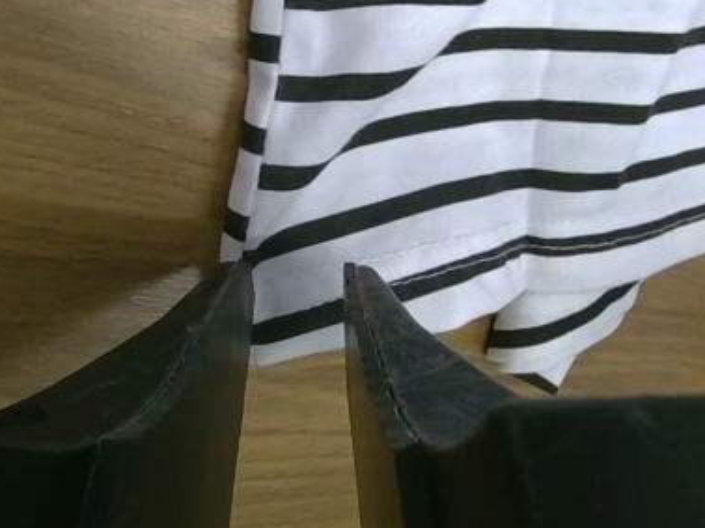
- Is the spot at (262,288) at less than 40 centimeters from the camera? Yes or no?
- yes
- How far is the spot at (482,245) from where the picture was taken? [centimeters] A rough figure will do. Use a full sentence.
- Relative to the camera, the spot at (482,245) sits at a depth of 19 centimeters.
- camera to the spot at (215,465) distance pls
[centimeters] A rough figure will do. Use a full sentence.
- Seen from the camera, the spot at (215,465) lies at a depth of 11 centimeters.
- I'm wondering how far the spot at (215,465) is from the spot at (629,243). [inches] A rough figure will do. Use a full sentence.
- Taking depth into account, the spot at (629,243) and the spot at (215,465) are 6 inches apart.
